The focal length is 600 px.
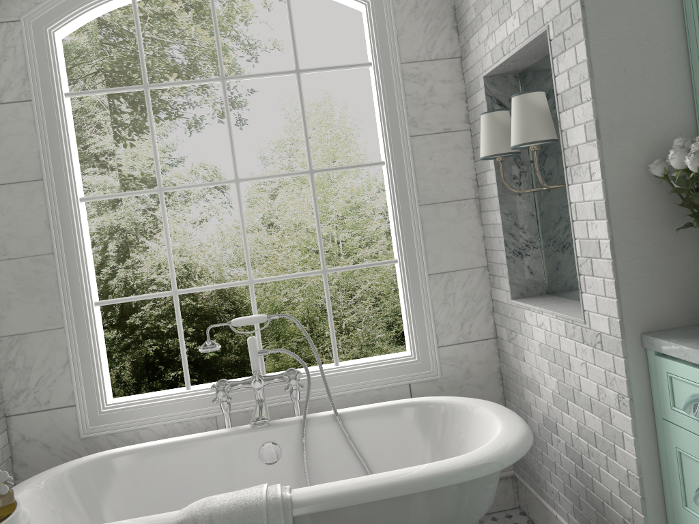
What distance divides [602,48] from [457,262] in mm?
1436

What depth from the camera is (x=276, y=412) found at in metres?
3.08

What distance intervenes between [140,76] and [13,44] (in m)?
5.25

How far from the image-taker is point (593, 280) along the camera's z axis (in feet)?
7.04

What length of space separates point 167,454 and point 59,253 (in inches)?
43.2

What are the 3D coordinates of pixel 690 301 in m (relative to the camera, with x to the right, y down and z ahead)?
(1.15, 0.22, 2.05)

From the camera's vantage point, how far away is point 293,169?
8158mm

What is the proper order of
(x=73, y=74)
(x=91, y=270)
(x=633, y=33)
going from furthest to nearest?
(x=73, y=74) → (x=91, y=270) → (x=633, y=33)

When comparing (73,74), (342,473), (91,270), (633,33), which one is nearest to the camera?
(633,33)

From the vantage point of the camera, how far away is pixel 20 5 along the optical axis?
2916 millimetres

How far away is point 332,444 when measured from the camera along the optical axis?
9.23 ft

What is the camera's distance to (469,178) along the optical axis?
10.5 feet

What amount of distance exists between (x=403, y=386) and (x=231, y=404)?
889 millimetres

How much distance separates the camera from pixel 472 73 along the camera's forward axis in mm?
3062

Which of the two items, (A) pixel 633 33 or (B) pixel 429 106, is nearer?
(A) pixel 633 33

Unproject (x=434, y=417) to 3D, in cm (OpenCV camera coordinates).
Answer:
(40, 84, 282)

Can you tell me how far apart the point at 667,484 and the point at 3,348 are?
289 centimetres

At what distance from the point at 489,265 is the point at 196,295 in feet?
18.4

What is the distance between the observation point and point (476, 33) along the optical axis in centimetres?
293

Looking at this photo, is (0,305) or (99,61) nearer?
(0,305)

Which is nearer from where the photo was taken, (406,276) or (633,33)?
(633,33)

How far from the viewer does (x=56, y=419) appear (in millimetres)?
2950

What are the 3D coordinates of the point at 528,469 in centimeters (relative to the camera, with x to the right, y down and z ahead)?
(89, 117, 303)
